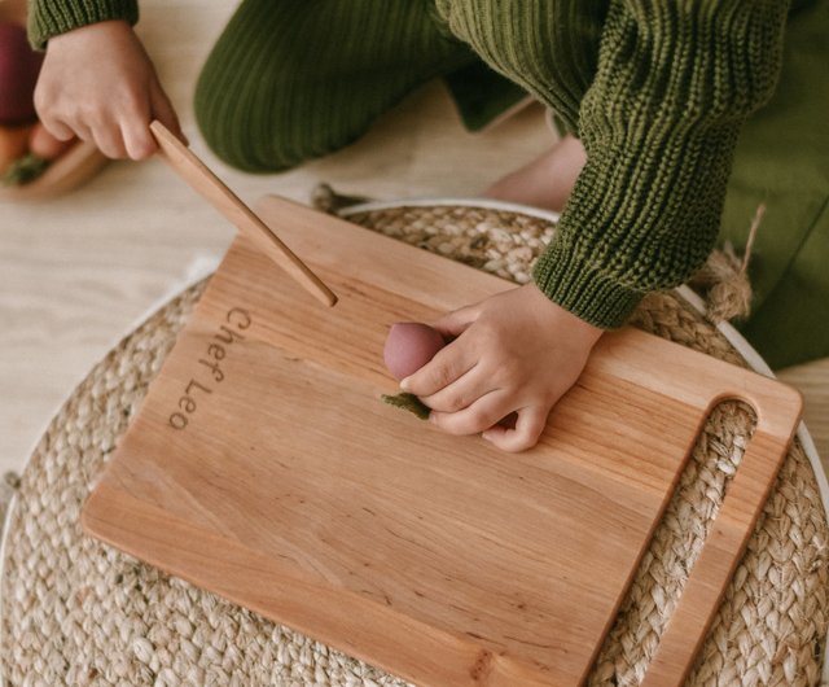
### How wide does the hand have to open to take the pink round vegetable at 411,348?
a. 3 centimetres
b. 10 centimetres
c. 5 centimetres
a

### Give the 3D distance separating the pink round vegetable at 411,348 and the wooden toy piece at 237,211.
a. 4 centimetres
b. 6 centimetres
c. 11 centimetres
c

